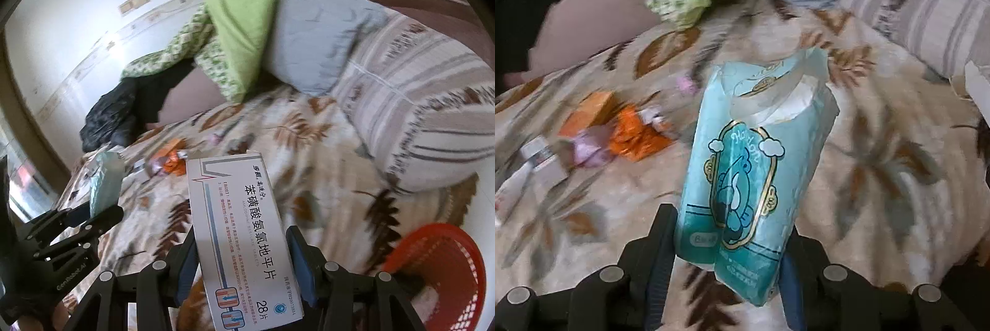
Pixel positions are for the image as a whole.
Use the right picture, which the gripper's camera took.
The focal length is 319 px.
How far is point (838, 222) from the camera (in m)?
0.251
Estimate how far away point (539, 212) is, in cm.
33.0
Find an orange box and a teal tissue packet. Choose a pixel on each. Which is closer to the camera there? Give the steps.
Orange box: at (588, 114), depth ≈ 42.1 cm
Teal tissue packet: at (751, 169), depth ≈ 9.5 cm
Comparison: 9.5 < 42.1
Closer to the camera: teal tissue packet
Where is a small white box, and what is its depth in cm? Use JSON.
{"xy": [541, 156], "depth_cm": 35.0}
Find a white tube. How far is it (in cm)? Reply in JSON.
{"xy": [505, 200], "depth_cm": 32.7}
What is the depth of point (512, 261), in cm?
28.0
